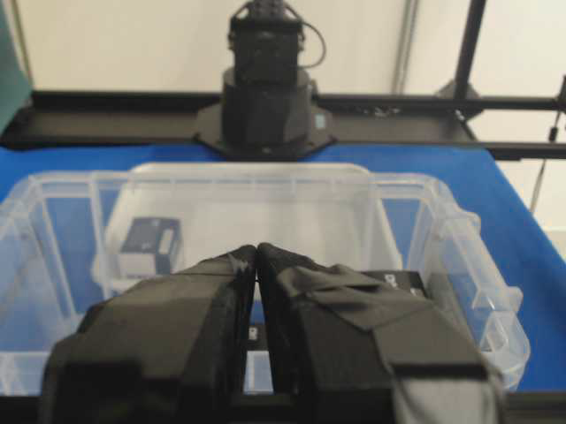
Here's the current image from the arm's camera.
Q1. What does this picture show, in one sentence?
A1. Two dark gripper fingers reach over a clear plastic bin with a few small items in it, and a black robot-like device stands behind it.

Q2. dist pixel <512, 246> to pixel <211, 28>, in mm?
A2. 928 mm

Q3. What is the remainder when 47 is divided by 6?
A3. The remainder is 5.

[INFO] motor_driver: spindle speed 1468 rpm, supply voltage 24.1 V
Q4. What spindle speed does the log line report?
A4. 1468 rpm

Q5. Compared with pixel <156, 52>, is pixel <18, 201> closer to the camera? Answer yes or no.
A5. Yes

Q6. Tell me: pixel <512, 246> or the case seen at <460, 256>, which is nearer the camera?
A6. The case seen at <460, 256>

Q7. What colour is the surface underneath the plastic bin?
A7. The surface is blue.

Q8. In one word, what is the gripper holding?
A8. Nothing

